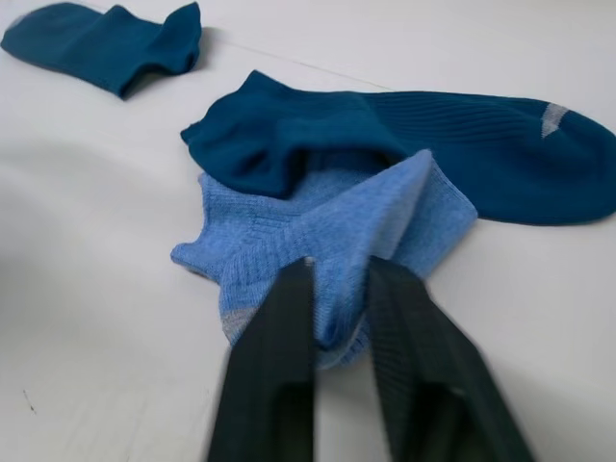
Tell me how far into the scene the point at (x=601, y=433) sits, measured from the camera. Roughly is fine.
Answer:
10 cm
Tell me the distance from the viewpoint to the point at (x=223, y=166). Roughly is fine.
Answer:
17 cm
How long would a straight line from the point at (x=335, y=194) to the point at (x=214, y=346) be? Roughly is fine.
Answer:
7 cm
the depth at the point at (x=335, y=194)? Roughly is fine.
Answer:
16 cm
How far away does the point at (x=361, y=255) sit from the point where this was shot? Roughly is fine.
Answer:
10 cm
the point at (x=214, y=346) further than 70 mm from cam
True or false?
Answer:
True
